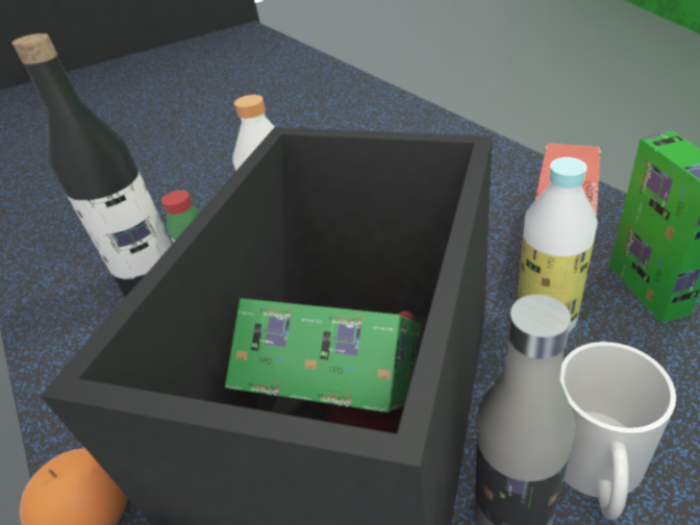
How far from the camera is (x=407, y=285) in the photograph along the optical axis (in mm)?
564

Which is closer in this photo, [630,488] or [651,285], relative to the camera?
[630,488]

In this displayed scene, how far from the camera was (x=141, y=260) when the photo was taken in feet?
2.096

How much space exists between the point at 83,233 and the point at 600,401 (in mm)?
724

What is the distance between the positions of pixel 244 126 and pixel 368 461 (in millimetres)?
441

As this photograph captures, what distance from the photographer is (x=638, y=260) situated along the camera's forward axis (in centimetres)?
55.1

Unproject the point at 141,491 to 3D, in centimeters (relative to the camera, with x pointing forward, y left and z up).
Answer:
(34.5, 12.9, -14.3)

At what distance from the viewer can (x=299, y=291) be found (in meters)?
0.559

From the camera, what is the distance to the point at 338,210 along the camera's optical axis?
52.5 cm

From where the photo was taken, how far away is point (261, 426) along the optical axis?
0.835 ft

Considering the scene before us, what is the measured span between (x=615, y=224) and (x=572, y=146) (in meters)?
0.119

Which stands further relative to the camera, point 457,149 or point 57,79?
point 57,79

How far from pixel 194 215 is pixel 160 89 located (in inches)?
28.11

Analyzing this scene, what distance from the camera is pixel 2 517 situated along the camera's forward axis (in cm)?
132.0

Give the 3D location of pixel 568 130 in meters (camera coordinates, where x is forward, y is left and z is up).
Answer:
(2.360, -0.998, 0.604)

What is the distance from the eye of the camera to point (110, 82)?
51.00 inches

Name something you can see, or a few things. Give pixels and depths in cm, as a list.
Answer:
- bottle (526, 421): 29.5 cm
- box (673, 223): 48.2 cm

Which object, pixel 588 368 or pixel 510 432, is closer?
pixel 510 432
